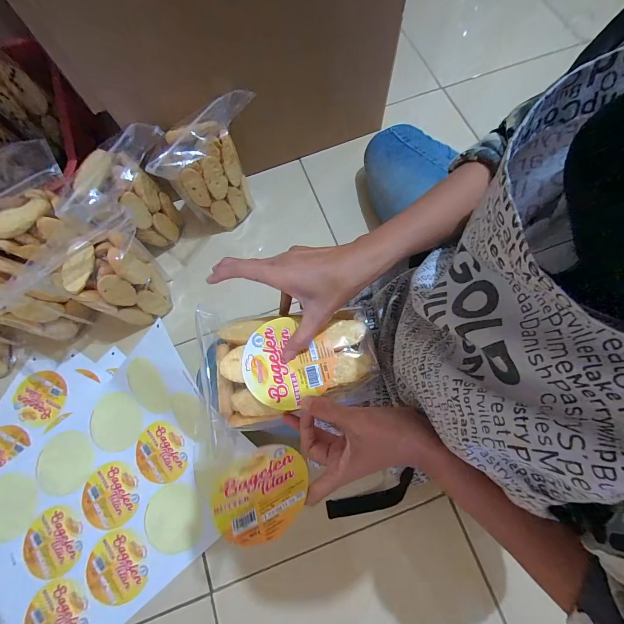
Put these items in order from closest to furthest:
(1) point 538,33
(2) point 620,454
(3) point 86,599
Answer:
1. (2) point 620,454
2. (3) point 86,599
3. (1) point 538,33

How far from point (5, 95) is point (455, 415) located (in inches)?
36.08

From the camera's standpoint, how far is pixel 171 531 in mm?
486

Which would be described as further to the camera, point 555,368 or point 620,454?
point 555,368

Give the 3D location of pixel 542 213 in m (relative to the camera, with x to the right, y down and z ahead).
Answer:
(0.148, -0.063, 0.198)

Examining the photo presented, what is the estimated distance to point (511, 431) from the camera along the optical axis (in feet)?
0.542

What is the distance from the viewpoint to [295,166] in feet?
2.292

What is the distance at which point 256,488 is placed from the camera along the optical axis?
1.003 feet

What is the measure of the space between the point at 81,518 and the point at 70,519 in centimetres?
1.8

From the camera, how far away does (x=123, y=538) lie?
0.487 metres

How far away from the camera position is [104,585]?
0.469 meters

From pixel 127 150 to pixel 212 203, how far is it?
149mm

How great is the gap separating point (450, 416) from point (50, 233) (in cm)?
60.5

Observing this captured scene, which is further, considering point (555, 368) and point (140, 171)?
point (140, 171)

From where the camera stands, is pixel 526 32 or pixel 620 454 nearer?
pixel 620 454

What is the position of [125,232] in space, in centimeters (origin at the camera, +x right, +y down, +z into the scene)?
(-28.0, -11.9, 46.0)

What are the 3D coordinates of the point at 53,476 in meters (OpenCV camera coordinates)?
(-0.435, 0.278, 0.517)

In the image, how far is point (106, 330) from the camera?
1.949 ft

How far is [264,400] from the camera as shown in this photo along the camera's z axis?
0.315 metres

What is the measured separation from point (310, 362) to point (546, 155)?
248 millimetres

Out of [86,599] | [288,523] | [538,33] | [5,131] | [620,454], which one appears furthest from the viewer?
[538,33]

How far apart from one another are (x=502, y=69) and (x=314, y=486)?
101.6 centimetres

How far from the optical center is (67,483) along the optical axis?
51.3cm
